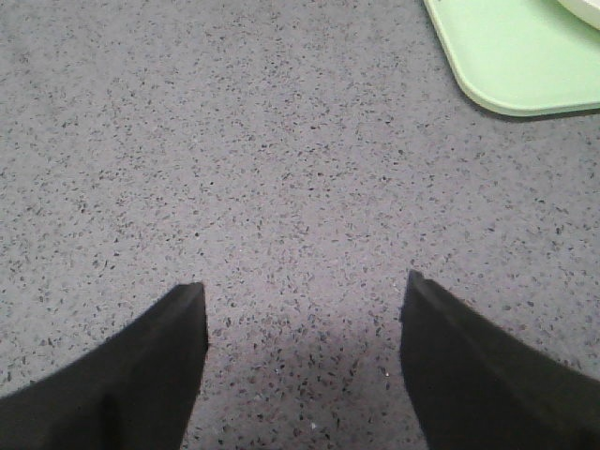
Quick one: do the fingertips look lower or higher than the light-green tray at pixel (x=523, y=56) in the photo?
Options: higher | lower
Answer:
lower
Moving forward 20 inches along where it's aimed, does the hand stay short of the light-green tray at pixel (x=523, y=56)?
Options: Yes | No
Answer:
No
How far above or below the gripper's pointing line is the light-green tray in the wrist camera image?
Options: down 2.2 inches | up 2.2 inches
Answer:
up 2.2 inches
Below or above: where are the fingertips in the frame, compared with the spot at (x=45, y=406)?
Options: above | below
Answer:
above
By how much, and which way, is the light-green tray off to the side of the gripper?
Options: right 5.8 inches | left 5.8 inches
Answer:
right 5.8 inches
